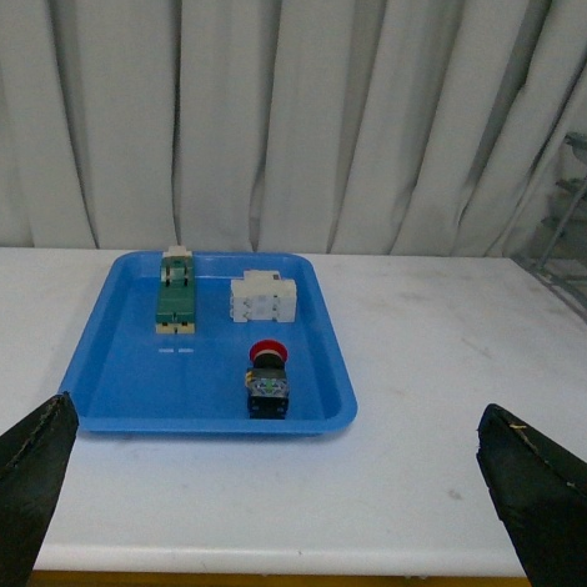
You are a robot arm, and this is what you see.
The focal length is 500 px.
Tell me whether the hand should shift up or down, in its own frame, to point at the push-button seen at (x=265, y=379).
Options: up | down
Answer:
down
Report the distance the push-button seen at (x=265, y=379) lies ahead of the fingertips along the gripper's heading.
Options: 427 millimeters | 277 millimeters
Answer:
277 millimeters
